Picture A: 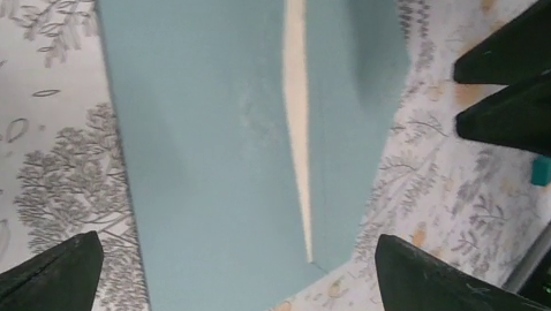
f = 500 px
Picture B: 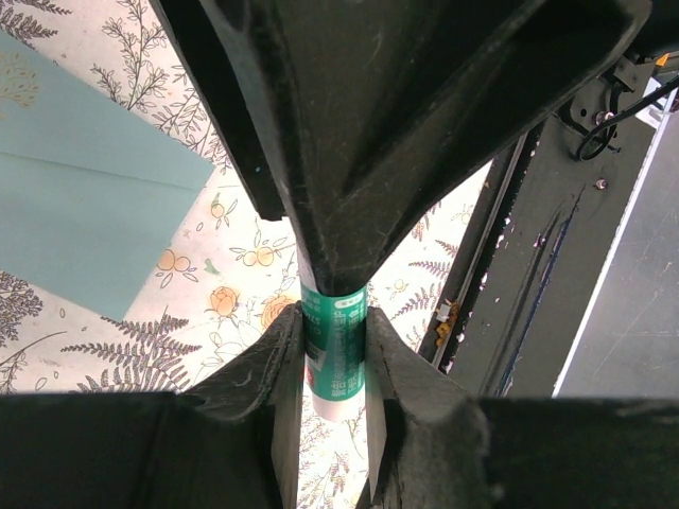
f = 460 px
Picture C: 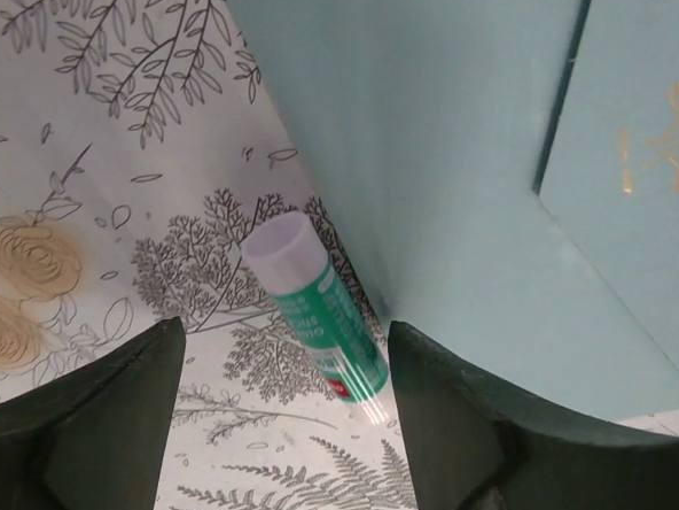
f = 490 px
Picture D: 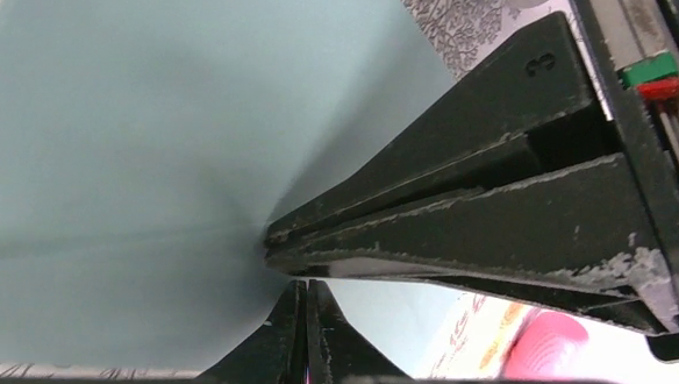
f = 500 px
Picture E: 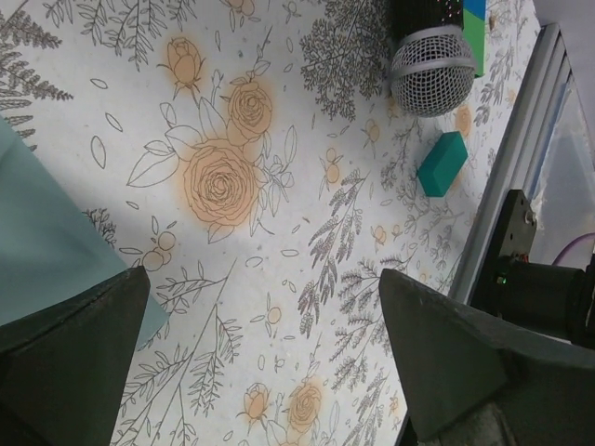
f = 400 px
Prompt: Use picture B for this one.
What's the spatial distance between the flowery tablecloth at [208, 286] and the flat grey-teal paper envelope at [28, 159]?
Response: about 119 mm

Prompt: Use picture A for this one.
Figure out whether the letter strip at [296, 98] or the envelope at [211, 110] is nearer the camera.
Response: the envelope

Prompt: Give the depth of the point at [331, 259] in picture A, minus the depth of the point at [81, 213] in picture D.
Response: 192 mm

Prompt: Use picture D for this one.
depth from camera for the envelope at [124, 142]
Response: about 93 mm

